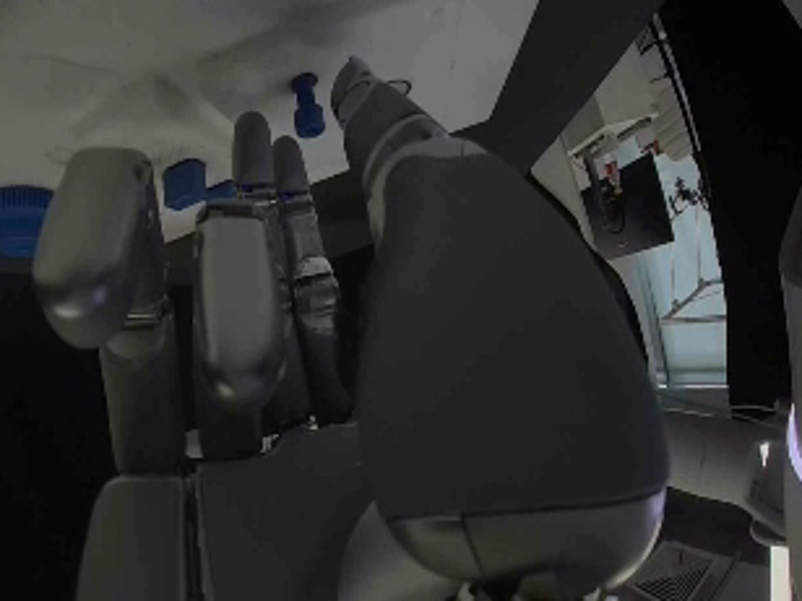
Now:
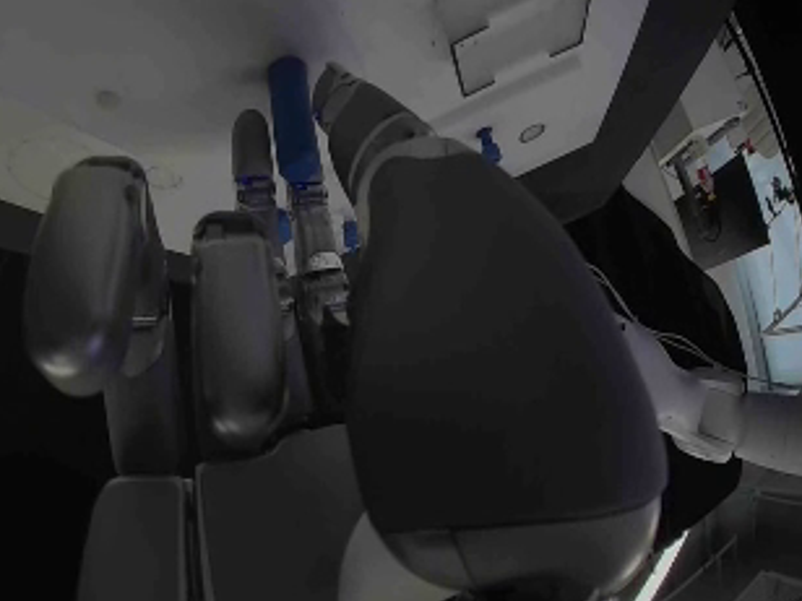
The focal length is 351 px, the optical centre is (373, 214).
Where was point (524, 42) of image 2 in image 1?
out of view
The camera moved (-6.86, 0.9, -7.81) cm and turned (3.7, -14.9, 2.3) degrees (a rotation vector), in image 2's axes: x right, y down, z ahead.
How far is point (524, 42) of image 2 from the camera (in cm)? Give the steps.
Match in image 1: out of view, so can't triangulate
Depth ~ 14.7 cm
